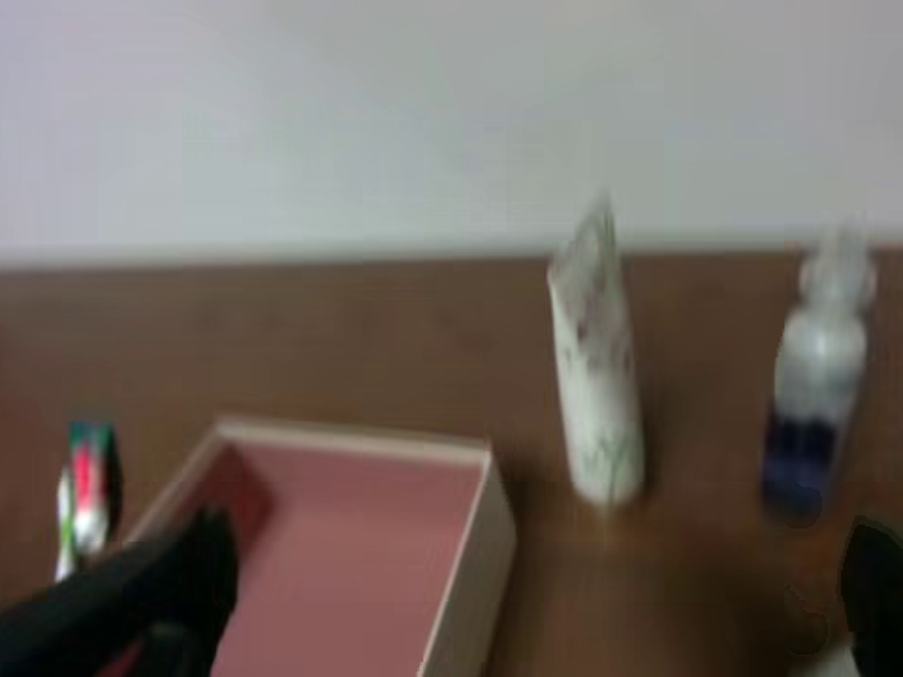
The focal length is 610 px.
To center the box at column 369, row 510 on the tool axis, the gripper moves 0.118 metres to the left and 0.214 metres down.
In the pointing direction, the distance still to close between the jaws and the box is 0.260 metres.
